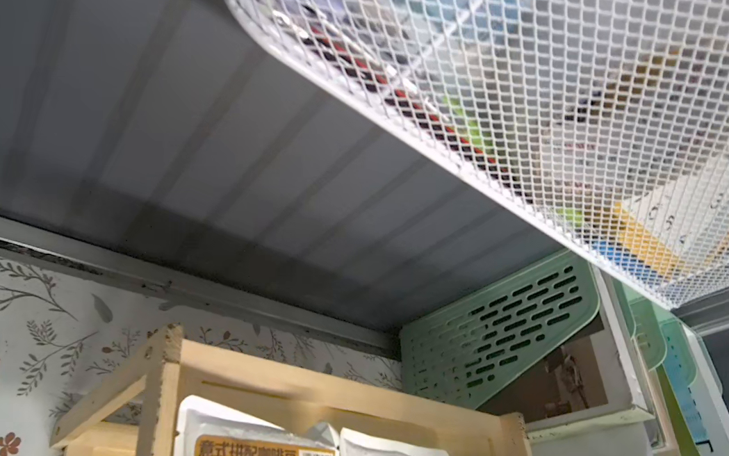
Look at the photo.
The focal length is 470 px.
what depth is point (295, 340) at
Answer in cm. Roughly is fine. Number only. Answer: 56
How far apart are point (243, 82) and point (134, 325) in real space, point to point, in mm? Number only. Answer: 249
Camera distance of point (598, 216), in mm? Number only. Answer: 275
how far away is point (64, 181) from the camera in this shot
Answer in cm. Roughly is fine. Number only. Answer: 38
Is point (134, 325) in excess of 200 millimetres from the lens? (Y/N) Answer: Y.
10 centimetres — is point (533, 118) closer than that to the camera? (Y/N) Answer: N.
